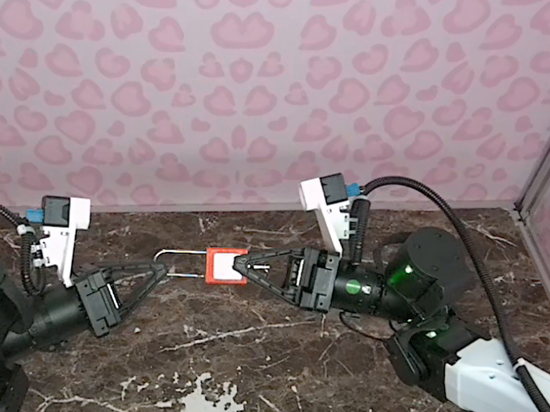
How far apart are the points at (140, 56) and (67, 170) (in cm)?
29.7
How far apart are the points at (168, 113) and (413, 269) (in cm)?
65.1
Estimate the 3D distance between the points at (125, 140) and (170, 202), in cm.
18.2
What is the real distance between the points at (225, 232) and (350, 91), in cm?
34.9
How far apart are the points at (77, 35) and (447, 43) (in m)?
0.61
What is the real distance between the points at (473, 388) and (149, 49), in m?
0.73
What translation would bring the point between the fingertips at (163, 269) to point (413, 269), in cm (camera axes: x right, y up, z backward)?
24.3, 0.1, 8.5
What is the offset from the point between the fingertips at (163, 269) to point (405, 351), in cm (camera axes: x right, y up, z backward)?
25.0, -8.2, 4.3
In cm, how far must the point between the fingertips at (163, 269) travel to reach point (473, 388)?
33.1
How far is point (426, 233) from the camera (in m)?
0.59
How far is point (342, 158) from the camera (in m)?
1.18
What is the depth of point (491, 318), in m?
1.06
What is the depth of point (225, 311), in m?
1.07
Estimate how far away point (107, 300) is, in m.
0.61
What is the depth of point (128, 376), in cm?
99.2
